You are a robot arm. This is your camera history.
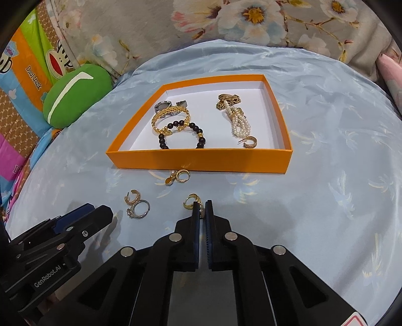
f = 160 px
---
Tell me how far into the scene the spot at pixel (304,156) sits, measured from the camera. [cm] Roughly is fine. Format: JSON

{"answer_cm": 14}

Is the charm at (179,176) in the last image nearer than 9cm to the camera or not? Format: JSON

{"answer": false}

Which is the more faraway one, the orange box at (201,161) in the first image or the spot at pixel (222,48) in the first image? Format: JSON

{"answer": "spot at pixel (222,48) in the first image"}

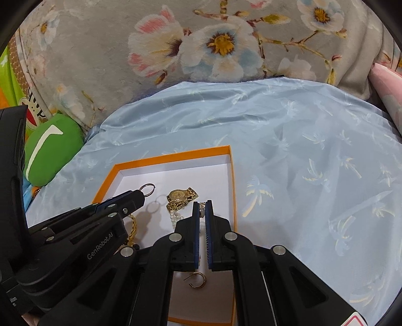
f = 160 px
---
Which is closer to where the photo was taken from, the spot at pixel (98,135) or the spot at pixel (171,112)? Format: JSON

{"answer": "spot at pixel (171,112)"}

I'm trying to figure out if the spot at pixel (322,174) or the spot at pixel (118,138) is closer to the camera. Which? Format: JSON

{"answer": "spot at pixel (322,174)"}

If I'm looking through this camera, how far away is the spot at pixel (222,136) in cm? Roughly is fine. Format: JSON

{"answer_cm": 28}

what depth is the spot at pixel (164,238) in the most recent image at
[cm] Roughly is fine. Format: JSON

{"answer_cm": 8}

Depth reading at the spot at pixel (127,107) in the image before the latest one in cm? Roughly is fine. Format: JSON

{"answer_cm": 34}

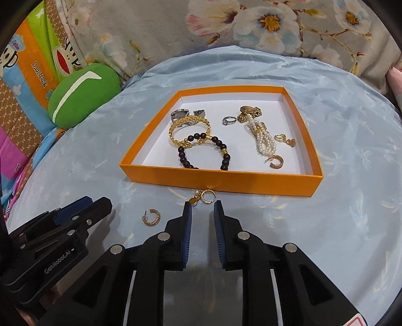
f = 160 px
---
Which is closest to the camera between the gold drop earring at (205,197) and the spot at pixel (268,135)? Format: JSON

{"answer": "gold drop earring at (205,197)"}

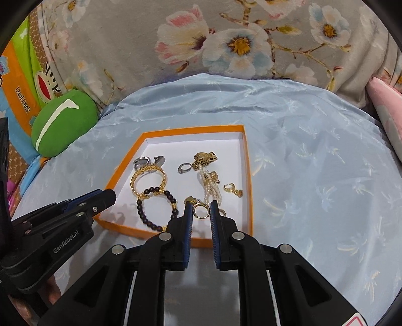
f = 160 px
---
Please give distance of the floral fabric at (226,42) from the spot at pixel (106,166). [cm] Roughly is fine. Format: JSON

{"answer_cm": 46}

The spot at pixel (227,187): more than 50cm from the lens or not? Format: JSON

{"answer": false}

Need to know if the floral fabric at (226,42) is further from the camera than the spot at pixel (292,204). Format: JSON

{"answer": true}

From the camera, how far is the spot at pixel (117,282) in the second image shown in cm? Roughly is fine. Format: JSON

{"answer_cm": 4}

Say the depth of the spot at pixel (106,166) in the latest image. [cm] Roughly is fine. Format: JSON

{"answer_cm": 30}

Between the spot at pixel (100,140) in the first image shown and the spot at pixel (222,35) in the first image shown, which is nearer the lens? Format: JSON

{"answer": "spot at pixel (100,140) in the first image shown"}

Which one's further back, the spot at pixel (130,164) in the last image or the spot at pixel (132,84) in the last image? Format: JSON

{"answer": "spot at pixel (132,84) in the last image"}

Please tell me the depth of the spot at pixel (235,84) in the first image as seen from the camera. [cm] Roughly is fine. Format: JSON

{"answer_cm": 26}

